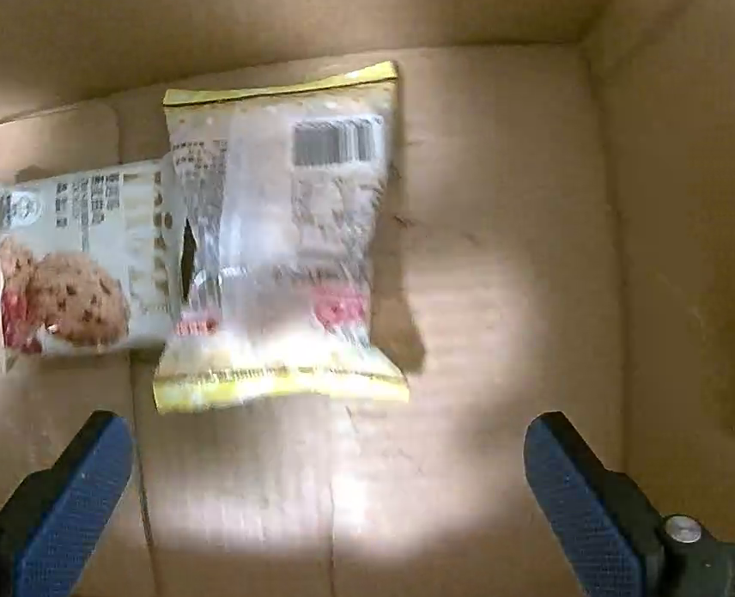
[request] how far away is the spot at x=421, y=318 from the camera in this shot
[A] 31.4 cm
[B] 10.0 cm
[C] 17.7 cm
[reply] C
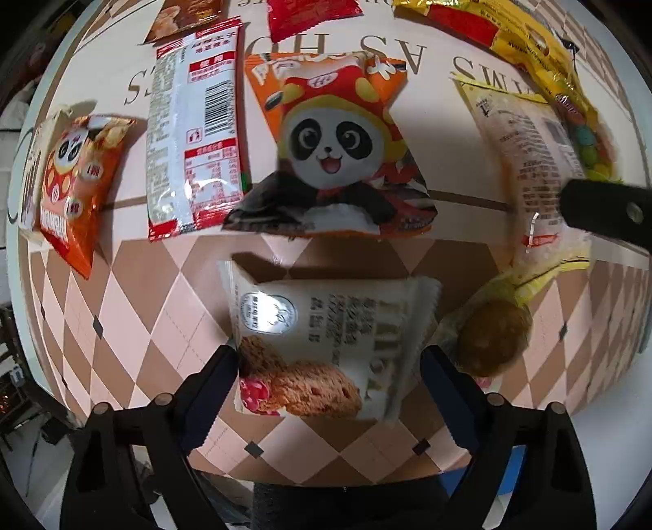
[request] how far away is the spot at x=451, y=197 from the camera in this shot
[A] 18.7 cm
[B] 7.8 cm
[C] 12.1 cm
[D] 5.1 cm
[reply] C
